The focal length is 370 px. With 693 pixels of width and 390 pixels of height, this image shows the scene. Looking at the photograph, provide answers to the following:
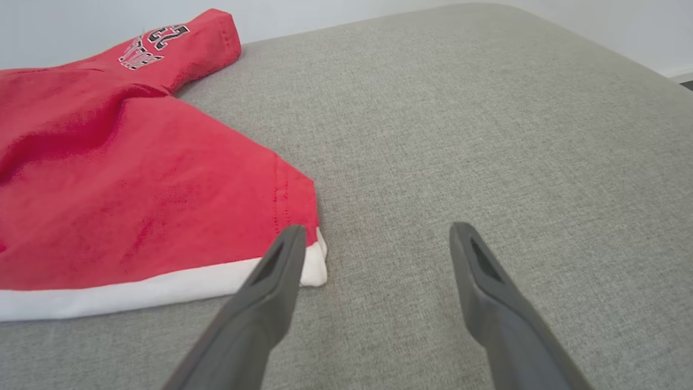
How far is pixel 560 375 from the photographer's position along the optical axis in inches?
2.29

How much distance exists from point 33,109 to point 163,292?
15.5 centimetres

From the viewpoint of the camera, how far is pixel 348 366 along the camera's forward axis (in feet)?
0.426

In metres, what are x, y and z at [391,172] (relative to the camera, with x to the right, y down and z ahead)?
(0.025, -0.012, 0.198)

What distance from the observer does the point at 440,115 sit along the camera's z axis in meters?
0.230

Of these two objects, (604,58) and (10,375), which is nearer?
(10,375)

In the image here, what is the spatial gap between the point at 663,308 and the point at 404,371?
10.3 cm

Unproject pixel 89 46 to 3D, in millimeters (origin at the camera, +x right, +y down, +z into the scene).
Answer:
(-359, -208, 562)

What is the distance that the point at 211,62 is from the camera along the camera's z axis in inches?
13.17

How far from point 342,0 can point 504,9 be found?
0.252m

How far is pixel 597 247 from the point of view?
14.5 cm

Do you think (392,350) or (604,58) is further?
(604,58)

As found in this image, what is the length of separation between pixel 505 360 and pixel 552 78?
24.8cm

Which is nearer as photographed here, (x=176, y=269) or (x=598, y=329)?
(x=598, y=329)

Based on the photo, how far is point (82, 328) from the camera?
157mm

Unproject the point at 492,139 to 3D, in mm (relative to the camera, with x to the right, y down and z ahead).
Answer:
(85, -33, 206)

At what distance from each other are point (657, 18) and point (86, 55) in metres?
0.964

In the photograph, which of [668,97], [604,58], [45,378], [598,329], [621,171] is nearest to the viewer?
[598,329]

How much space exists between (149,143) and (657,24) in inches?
34.33

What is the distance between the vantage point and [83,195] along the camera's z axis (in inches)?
7.16

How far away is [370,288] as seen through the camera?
0.493 feet

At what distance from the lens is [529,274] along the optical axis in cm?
14.2

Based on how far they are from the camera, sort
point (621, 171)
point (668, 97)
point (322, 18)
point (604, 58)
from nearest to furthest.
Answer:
1. point (621, 171)
2. point (668, 97)
3. point (604, 58)
4. point (322, 18)
